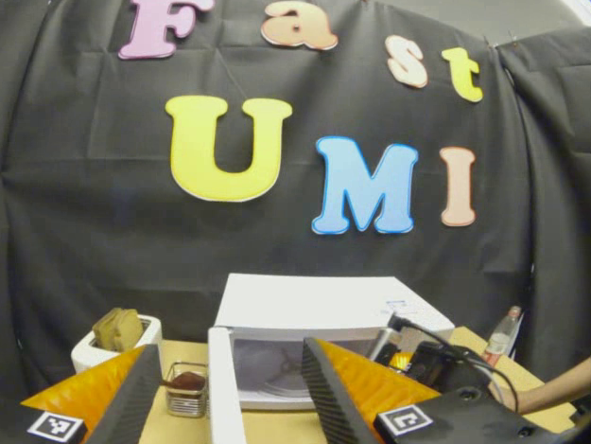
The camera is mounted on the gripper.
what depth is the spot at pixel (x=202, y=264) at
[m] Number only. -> 0.772
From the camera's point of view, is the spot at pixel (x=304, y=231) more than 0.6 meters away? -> Yes.
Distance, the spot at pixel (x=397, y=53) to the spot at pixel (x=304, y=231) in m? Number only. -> 0.824
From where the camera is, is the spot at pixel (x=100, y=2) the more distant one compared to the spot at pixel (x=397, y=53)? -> No.
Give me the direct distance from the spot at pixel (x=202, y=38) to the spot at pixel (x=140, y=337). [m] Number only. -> 0.945
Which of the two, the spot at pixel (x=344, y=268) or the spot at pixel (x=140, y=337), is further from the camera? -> spot at pixel (x=344, y=268)
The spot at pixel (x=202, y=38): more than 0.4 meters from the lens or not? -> Yes.
